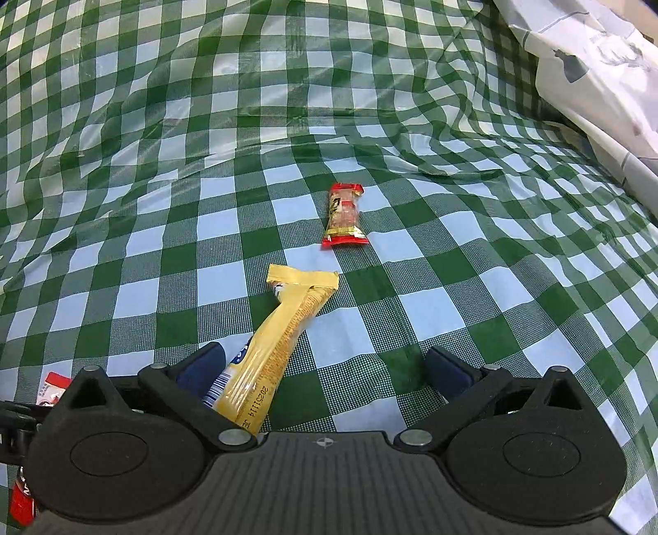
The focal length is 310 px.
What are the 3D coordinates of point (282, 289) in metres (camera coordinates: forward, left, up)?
(0.151, 0.021, -0.007)

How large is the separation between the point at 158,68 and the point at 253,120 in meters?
0.14

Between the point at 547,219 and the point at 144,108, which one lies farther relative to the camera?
the point at 144,108

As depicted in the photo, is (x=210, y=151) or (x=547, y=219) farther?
(x=210, y=151)

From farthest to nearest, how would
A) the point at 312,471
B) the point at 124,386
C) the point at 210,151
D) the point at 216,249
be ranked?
the point at 210,151
the point at 216,249
the point at 124,386
the point at 312,471

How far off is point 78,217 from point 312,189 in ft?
0.79

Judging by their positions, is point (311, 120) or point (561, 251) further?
point (311, 120)

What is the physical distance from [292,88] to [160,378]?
359mm

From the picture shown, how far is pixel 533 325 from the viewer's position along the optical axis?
0.15m

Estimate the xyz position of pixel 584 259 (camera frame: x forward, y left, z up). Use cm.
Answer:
(19.8, -22.5, 1.4)

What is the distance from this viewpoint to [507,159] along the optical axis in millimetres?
318

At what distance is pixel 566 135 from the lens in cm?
42.7

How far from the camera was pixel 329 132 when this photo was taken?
34.1cm

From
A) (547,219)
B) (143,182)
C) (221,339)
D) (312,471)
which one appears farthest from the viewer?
(143,182)

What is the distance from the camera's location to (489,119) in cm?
39.9

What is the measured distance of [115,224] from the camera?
0.726 ft

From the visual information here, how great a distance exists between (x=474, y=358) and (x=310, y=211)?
15.2cm

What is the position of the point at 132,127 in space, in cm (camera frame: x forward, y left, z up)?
(27.9, 22.7, 17.4)

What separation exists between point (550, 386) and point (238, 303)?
0.15 meters

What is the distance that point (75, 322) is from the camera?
0.15 metres

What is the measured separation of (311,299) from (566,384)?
0.377 feet

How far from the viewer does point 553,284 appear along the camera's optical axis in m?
0.17

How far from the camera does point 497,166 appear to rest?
11.80 inches
